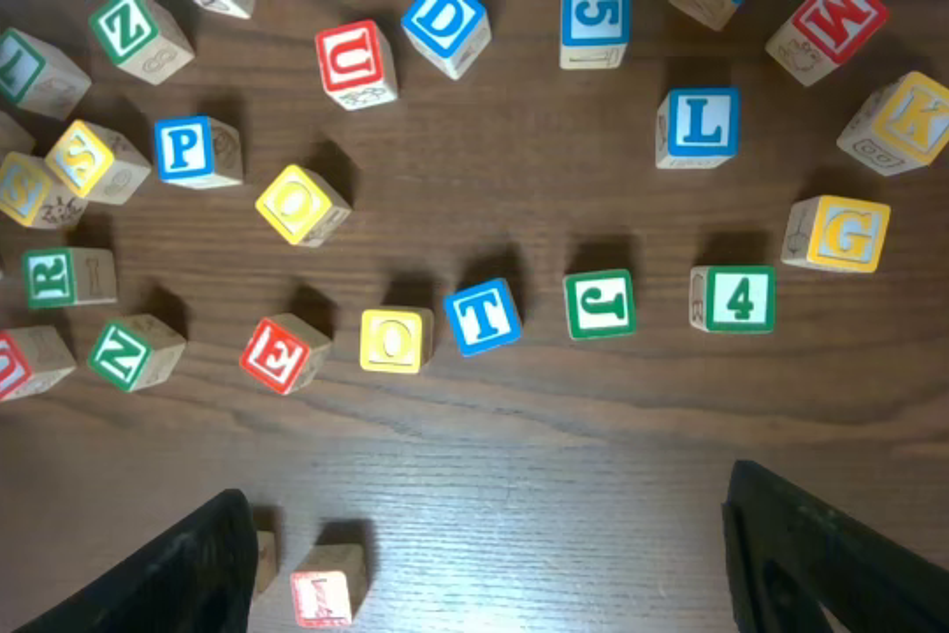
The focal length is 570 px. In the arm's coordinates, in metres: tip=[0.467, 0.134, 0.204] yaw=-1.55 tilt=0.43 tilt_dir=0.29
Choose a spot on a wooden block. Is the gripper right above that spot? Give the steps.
Wooden block: at (23, 361)
Spot straight below the gripper: (522, 373)
Error right in the picture ≈ -0.267 m
Error up in the picture ≈ 0.005 m
Picture right, in the arm's axes = (cos(yaw), sin(yaw)) = (cos(-1.55), sin(-1.55)) = (0.021, -1.000)
Picture up, in the arm's axes = (-sin(yaw), cos(yaw)) = (1.000, 0.021)
Move = error right · picture right + error up · picture up = -0.267 · (0.021, -1.000) + 0.005 · (1.000, 0.021) = (-0.001, 0.267) m
Target = tip + move = (0.467, 0.134) + (-0.001, 0.267) = (0.466, 0.401) m
Distance to move = √((-0.001)² + 0.267²) = 0.267 m
Lined up (within 0.02 m)? 0.267 ≥ 0.02, so no
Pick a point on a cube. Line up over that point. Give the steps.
Cube: at (730, 289)
Spot straight below the gripper: (522, 373)
Error right in the picture ≈ 0.096 m
Error up in the picture ≈ 0.044 m
Picture right, in the arm's axes = (cos(yaw), sin(yaw)) = (cos(-1.55), sin(-1.55)) = (0.021, -1.000)
Picture up, in the arm's axes = (-sin(yaw), cos(yaw)) = (1.000, 0.021)
Move = error right · picture right + error up · picture up = 0.096 · (0.021, -1.000) + 0.044 · (1.000, 0.021) = (0.046, -0.095) m
Target = tip + move = (0.467, 0.134) + (0.046, -0.095) = (0.513, 0.039) m
Distance to move = √(0.046² + (-0.095)²) = 0.106 m
Lined up already (within 0.02 m)? 0.106 ≥ 0.02, so no
